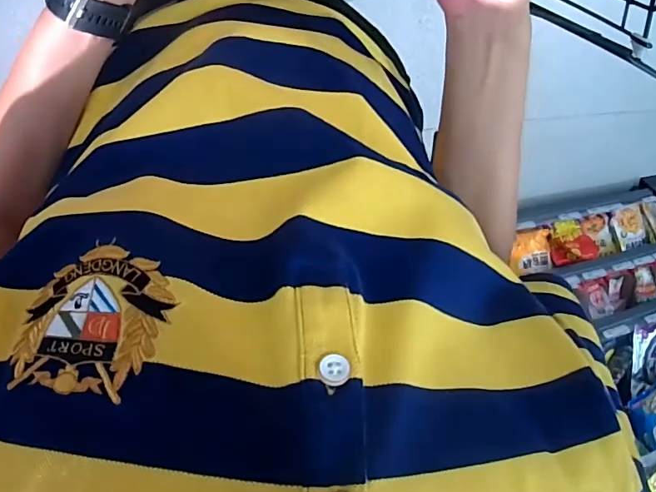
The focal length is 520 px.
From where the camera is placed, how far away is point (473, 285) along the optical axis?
9.84 inches

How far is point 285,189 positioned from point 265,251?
0.04m

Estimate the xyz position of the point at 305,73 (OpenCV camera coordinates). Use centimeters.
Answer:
(-1.2, -10.4, 30.1)

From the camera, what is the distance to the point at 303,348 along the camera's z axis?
0.18 meters

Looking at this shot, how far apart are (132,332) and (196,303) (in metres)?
0.03

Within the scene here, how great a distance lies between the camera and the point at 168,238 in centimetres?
20.2

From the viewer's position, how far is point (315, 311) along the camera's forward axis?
0.19 metres

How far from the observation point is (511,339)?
233 mm

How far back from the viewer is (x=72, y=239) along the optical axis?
203 mm

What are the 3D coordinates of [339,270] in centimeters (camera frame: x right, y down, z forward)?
(0.5, 1.0, 20.5)

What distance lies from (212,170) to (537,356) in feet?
0.63

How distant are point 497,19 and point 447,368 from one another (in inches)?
8.46

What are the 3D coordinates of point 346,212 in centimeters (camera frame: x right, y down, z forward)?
(0.8, -1.5, 22.7)

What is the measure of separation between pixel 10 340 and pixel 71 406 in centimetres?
4.8

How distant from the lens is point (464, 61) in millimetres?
322

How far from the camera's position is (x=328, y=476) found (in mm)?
152

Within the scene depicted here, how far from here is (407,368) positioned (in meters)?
0.19
